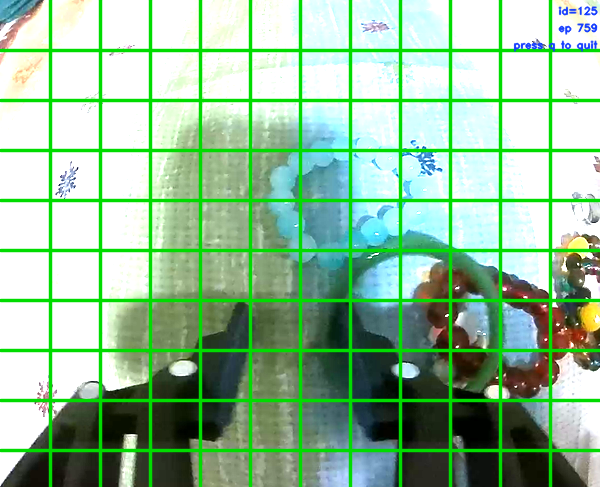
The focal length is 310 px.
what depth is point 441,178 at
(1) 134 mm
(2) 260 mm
(1)
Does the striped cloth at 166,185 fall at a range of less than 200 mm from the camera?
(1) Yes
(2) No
(1)
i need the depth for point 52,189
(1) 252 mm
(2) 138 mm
(2)
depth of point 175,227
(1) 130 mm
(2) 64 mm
(1)
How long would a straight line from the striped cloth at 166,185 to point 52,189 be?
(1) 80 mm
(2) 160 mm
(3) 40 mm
(1)
